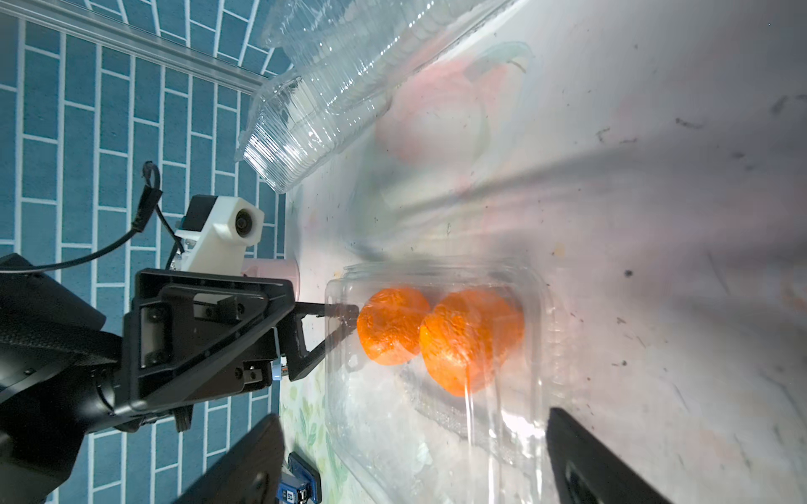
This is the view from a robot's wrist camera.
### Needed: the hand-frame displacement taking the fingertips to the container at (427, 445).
Right by 1.6 centimetres, then down by 14.3 centimetres, then forward by 8.2 centimetres.

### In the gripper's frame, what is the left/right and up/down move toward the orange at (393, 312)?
Left by 0.9 centimetres, then down by 2.2 centimetres.

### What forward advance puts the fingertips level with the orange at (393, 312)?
About 8.6 centimetres.

